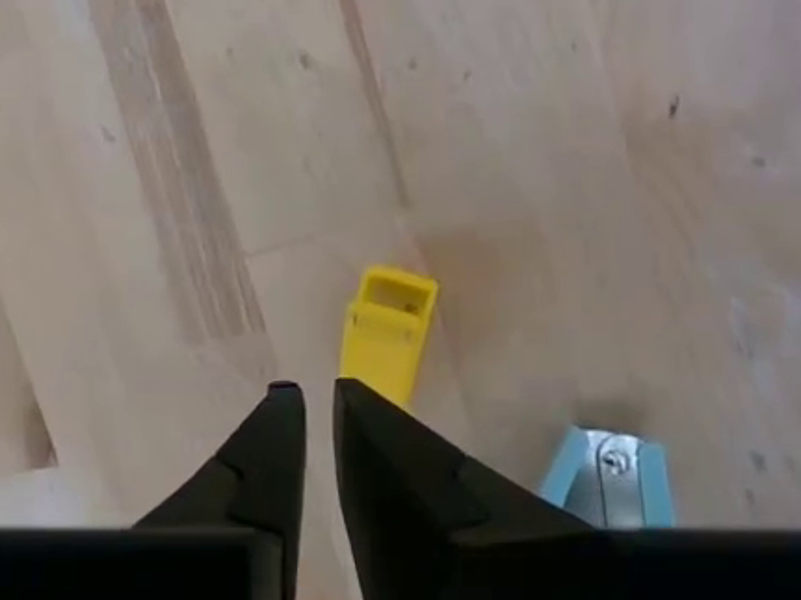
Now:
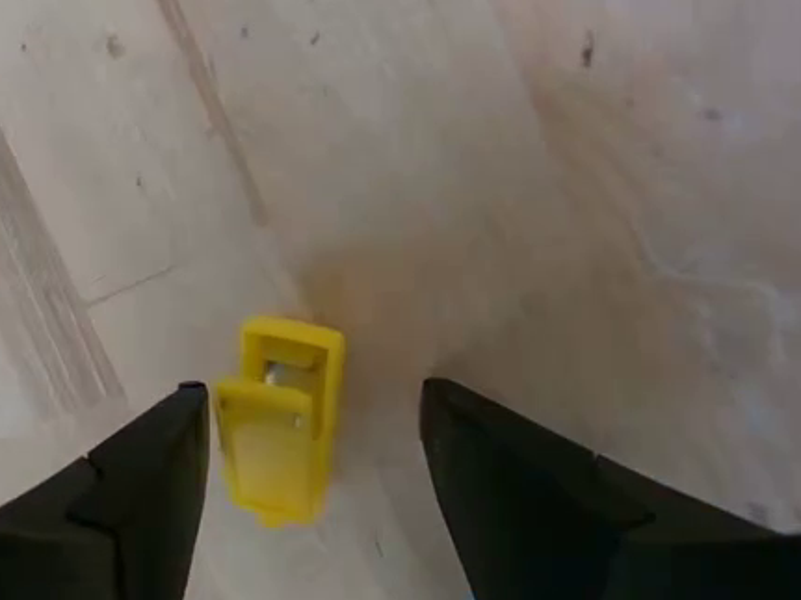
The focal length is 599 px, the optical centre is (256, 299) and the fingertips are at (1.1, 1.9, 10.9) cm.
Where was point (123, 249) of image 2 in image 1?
[285, 215]
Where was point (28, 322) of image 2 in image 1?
[192, 263]
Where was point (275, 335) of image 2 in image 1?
[391, 279]
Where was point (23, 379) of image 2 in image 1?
[179, 310]
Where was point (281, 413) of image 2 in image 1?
[398, 329]
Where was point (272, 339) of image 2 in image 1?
[388, 281]
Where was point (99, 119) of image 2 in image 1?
[283, 114]
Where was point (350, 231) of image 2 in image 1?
[470, 219]
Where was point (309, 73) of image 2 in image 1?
[458, 100]
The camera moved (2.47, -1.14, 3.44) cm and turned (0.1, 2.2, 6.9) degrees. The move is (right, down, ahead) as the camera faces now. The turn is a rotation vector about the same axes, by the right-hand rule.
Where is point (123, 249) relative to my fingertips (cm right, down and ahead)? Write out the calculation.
In image 1: (285, 215)
Lens distortion: small
Corrected for the turn = (285, 215) rotated by (-0.1, -2.2, -6.9) degrees = (252, 215)
Shift in x = 252 - 123 = 129 px
Pixels from centre = 252 - 256 = -4 px
Depth = (focal length * move right - pixels from centre * move ahead) / shift = (599 * 2.47 - (-4) * 3.44) / 129 = (1479.53 - (-13.76)) / 129 = 1493.29 / 129 = 11.6 cm
Right of the camera = (x - centre x) * depth / focal length = (123 - 256) * 11.6 / 599 = -2.6 cm
Down from the camera = (y - centre y) * depth / focal length = (249 - 299) * 11.6 / 599 = -1.0 cm
From the fingertips = (right, down, depth) - fingertips = (-2.6, -1.0, 11.6) - (1.1, 1.9, 10.9) = (-3.7, -2.9, 0.7) cm
Between the fingers? no
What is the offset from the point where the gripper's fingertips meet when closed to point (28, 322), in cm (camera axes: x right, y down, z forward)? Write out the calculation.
In image 1: (192, 263)
Lens distortion: small
Corrected for the turn = (192, 263) rotated by (-0.1, -2.2, -6.9) degrees = (165, 273)
Shift in x = 165 - 28 = 137 px
Pixels from centre = 165 - 256 = -91 px
Depth = (focal length * move right - pixels from centre * move ahead) / shift = (599 * 2.47 - (-91) * 3.44) / 137 = (1479.53 - (-313.04)) / 137 = 1792.57 / 137 = 13.1 cm
Right of the camera = (x - centre x) * depth / focal length = (28 - 256) * 13.1 / 599 = -5.0 cm
Down from the camera = (y - centre y) * depth / focal length = (322 - 299) * 13.1 / 599 = 0.5 cm
From the fingertips = (right, down, depth) - fingertips = (-5.0, 0.5, 13.1) - (1.1, 1.9, 10.9) = (-6.1, -1.4, 2.2) cm
Between the fingers? no
